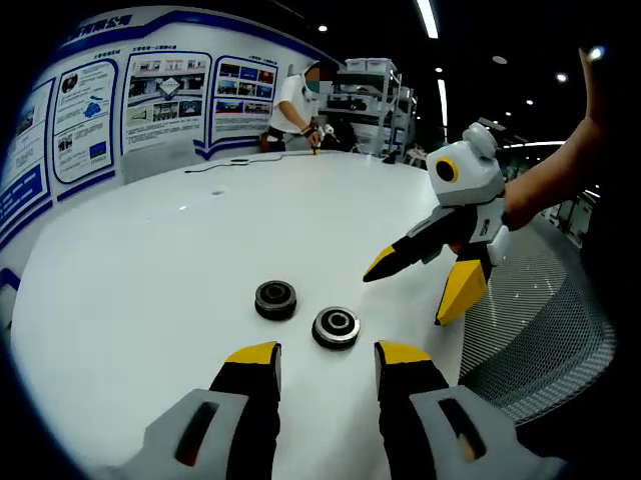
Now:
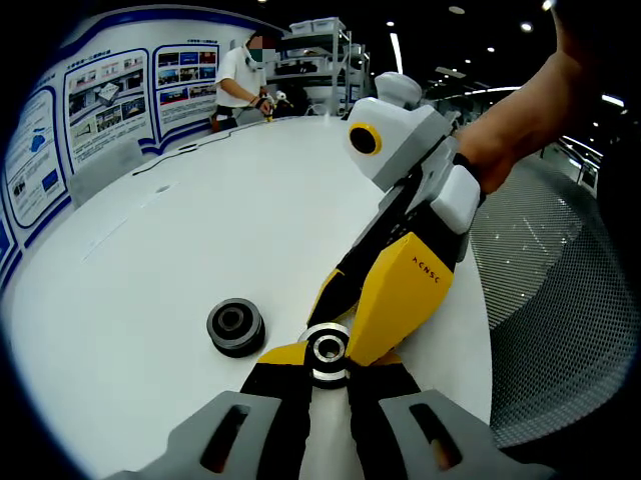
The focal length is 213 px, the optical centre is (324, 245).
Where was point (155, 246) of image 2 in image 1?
[212, 236]
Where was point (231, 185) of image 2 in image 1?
[280, 204]
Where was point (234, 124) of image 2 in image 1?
[283, 148]
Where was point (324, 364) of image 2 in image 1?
[333, 328]
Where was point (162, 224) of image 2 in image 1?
[218, 221]
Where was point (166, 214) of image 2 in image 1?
[222, 214]
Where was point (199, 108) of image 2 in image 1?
[251, 124]
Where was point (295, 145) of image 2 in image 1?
[337, 181]
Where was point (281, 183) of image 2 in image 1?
[322, 212]
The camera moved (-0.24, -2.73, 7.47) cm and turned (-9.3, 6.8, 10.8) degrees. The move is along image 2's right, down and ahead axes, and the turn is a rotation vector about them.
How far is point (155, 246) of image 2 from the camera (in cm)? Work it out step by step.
Match in image 1: (212, 236)
Lens distortion: too large to triangulate
Estimated depth: about 22.1 cm
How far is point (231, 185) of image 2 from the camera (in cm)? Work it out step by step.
Match in image 1: (280, 204)
Lens distortion: too large to triangulate
Estimated depth: about 36.0 cm
